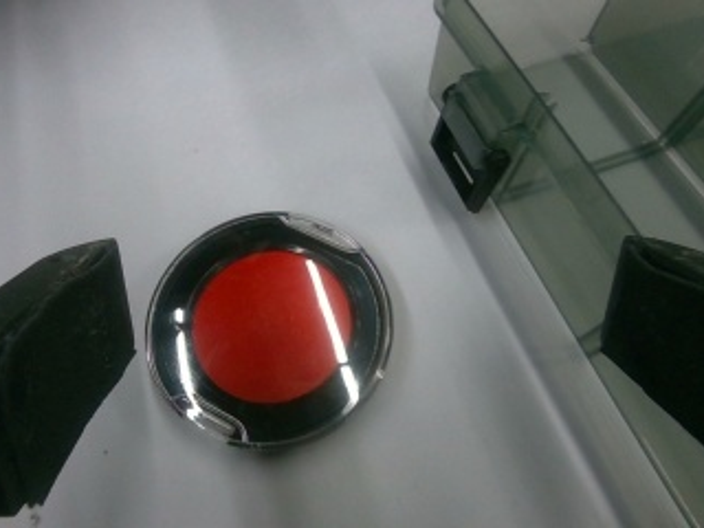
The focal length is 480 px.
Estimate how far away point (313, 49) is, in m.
0.172
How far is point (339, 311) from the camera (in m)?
0.120
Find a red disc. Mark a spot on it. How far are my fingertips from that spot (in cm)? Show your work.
Where the fingertips would meet: at (369, 291), depth ≈ 11.2 cm
Red disc: at (271, 309), depth ≈ 12.1 cm
Forward = object depth - fingertip depth = 12.1 - 11.2 = 0.9 cm
Right of the fingertips ≈ -2.4 cm
Down from the fingertips ≈ 0.5 cm
Total distance = √(forward² + right² + down²) = √(0.9² + (-2.4)² + 0.5²) = 2.6 cm
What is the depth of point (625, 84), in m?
0.157
